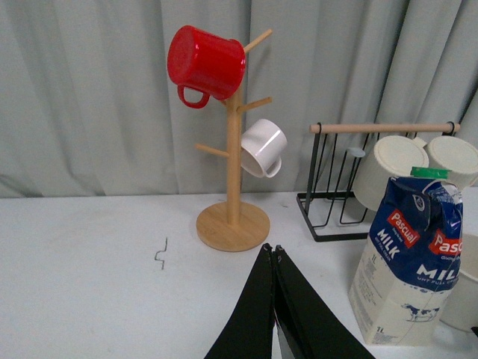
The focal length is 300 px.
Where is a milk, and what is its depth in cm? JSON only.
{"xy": [414, 262], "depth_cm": 26.2}
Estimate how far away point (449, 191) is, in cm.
24.3
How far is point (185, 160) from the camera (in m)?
0.535
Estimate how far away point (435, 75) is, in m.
0.486
